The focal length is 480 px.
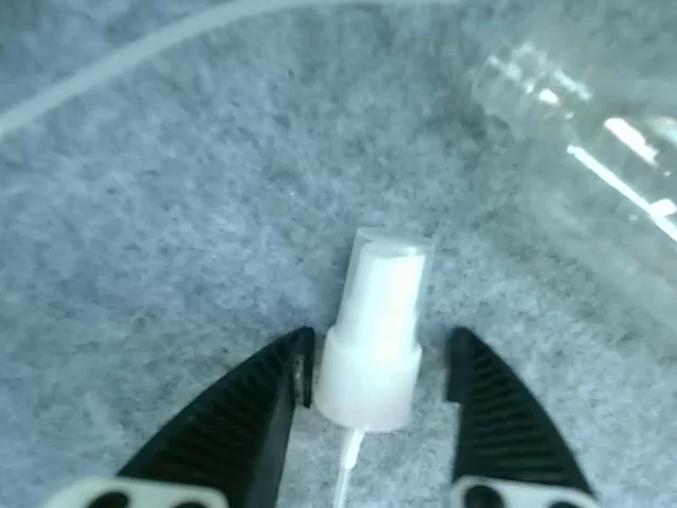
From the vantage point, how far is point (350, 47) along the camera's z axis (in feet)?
0.35

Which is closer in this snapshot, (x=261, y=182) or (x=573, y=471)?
(x=573, y=471)

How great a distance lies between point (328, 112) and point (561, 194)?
0.196 ft

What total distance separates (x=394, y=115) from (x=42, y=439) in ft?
0.40

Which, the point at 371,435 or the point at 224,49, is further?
the point at 371,435

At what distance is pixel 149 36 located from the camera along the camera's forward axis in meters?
0.10

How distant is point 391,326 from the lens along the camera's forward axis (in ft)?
0.38

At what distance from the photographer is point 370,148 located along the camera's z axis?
11.3cm

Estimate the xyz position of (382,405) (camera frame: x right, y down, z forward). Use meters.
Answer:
(0.008, 0.037, 0.118)

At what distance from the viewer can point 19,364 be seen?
11.8 centimetres

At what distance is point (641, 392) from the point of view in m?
0.13

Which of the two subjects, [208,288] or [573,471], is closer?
[573,471]

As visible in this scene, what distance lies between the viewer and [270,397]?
0.10 meters

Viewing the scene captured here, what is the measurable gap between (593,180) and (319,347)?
0.08 m

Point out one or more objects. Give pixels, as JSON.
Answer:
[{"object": "clear cap", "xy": [376, 318]}]

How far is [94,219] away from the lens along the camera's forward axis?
0.376 feet

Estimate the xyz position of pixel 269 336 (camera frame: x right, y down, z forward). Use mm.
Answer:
(-21, 21, 124)

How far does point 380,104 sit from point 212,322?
6.8cm
